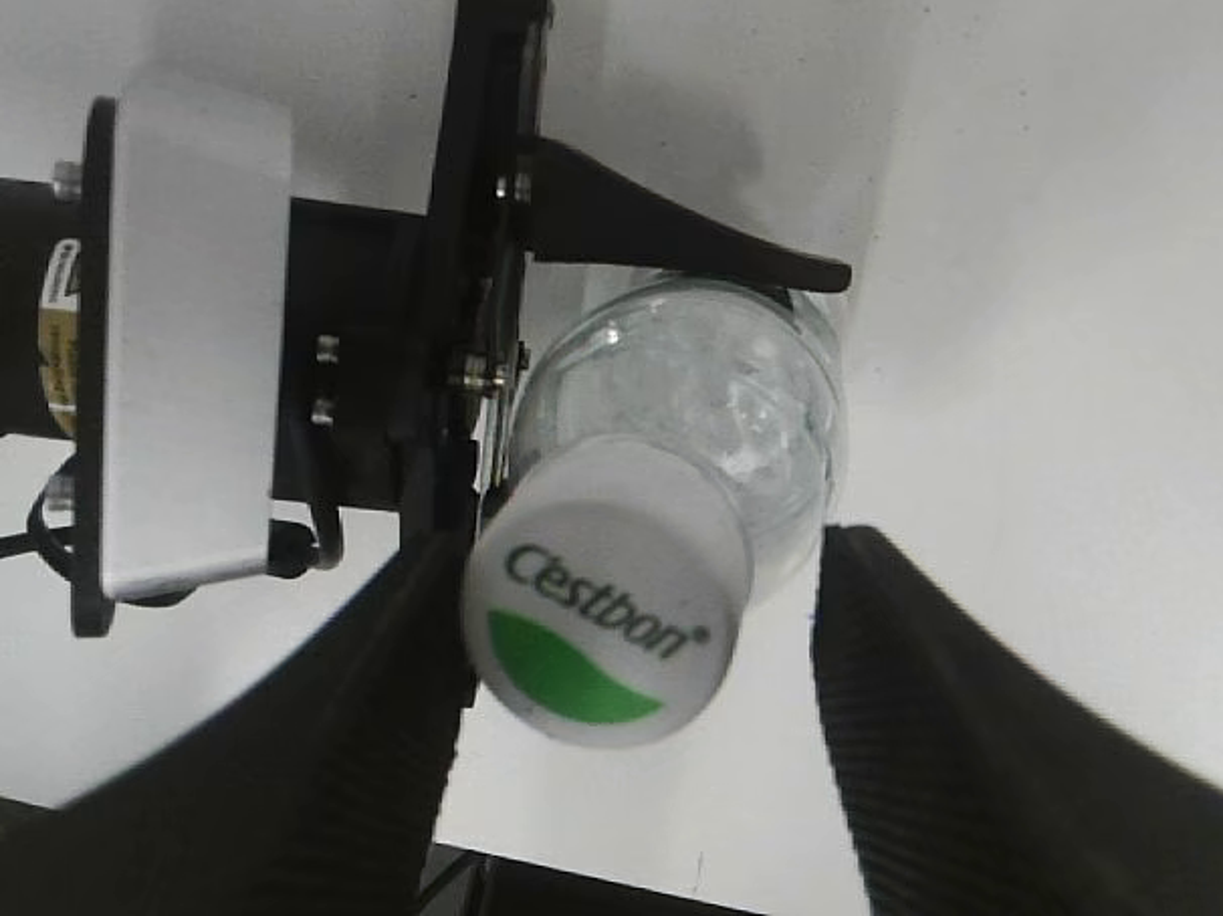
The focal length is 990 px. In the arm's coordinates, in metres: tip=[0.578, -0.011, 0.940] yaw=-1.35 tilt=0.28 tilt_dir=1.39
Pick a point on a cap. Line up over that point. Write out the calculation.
Cap: at (608, 624)
Going straight down, the gripper lands at: (641, 602)
Gap right in the image: about 0.000 m
Gap up in the image: about 0.004 m
Image right, in the arm's axes = (cos(yaw), sin(yaw)) = (cos(-1.35), sin(-1.35)) = (0.219, -0.976)
Image up, in the arm's axes = (-sin(yaw), cos(yaw)) = (0.976, 0.219)
Move = gap right * image right + gap up * image up = 0.000 * (0.219, -0.976) + 0.004 * (0.976, 0.219) = (0.004, 0.001) m
Goal = tip + move = (0.578, -0.011) + (0.004, 0.001) = (0.582, -0.010) m
Distance to move = sqrt(0.004^2 + 0.001^2) = 0.004 m
Lined up to begin with (within 0.02 m)? 0.004 < 0.02, so yes
